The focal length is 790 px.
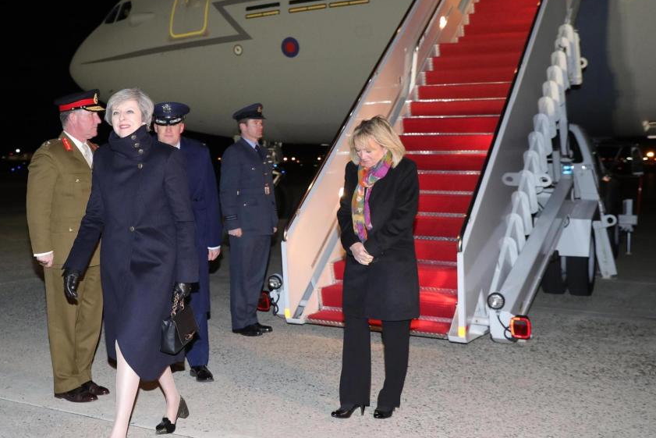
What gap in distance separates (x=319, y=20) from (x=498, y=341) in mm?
5580

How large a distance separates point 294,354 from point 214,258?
98cm

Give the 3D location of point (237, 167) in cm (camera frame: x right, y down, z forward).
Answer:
(-66, -38, 578)

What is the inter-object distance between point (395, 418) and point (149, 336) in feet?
4.53

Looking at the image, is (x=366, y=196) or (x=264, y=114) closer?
(x=366, y=196)

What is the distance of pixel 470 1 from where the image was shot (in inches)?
337

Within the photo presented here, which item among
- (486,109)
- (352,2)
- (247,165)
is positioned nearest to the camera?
(247,165)

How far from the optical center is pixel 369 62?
9.62m

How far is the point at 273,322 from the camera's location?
6.14 meters

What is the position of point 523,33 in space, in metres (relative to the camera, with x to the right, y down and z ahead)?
(1.92, -1.82, 7.84)

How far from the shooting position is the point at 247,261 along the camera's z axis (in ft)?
19.0

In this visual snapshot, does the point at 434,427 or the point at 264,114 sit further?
the point at 264,114

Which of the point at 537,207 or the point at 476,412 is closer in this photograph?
the point at 476,412

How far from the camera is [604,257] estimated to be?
7704 mm

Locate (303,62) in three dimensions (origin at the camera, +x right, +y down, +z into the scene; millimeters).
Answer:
(-316, -1983, 10062)

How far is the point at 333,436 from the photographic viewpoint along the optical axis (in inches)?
146

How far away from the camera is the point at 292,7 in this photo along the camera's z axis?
985cm

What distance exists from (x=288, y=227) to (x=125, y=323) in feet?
8.70

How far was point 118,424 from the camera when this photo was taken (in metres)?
3.23

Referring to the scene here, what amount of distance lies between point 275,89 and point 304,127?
0.79 metres

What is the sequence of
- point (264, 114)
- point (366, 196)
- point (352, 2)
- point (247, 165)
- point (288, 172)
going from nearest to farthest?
point (366, 196), point (247, 165), point (352, 2), point (264, 114), point (288, 172)

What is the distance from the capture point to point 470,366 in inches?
190

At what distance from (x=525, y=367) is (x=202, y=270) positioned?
2.02 meters
